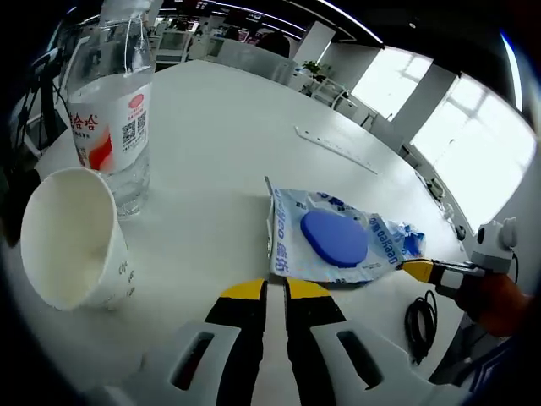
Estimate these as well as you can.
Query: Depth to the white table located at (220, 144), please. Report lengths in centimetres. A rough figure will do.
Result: 24 cm
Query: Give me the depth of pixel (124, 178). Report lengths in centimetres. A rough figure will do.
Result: 9 cm
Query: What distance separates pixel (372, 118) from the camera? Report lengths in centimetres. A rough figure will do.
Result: 261 cm
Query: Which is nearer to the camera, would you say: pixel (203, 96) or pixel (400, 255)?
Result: pixel (400, 255)
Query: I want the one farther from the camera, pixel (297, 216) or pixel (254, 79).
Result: pixel (254, 79)
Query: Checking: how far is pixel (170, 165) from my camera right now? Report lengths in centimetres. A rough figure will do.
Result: 18 cm
